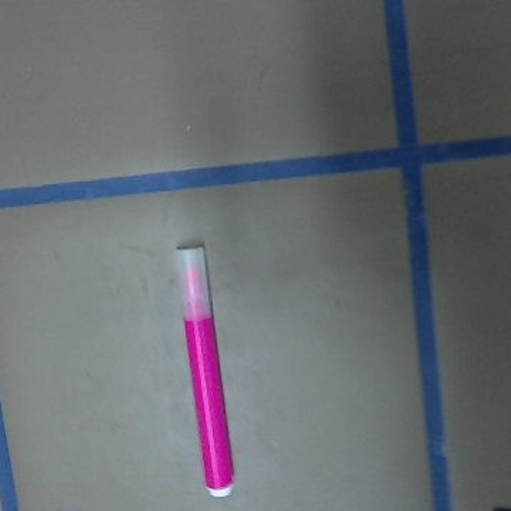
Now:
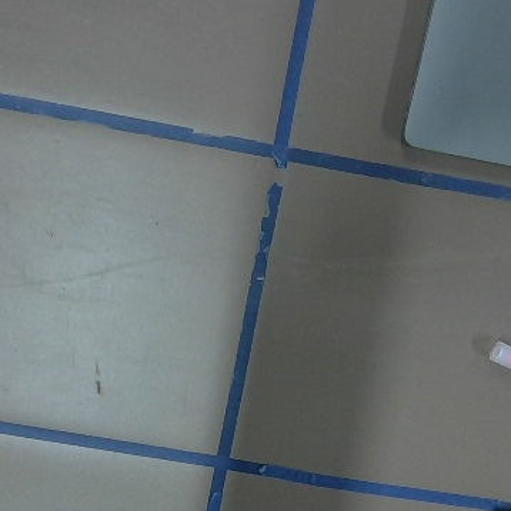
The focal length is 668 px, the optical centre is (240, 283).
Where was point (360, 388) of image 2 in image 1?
out of view
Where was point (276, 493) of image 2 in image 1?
out of view
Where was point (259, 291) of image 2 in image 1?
out of view
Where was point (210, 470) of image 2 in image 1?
out of view
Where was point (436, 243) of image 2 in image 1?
out of view
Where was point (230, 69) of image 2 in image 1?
out of view
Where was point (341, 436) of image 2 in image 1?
out of view
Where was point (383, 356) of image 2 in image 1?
out of view
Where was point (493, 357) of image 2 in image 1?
out of view
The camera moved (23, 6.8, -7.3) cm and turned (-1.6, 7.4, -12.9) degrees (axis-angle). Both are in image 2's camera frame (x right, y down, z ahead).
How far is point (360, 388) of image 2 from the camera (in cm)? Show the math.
Same point in image 1: out of view, so can't triangulate
Depth: about 49.9 cm
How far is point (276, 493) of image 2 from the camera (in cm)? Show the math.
Same point in image 1: out of view, so can't triangulate
Depth: about 51.8 cm
